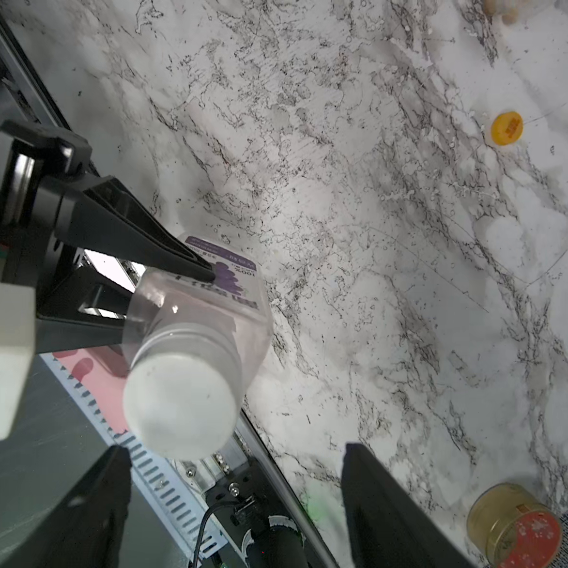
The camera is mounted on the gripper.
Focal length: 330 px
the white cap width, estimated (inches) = 1.5
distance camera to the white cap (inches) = 4.2
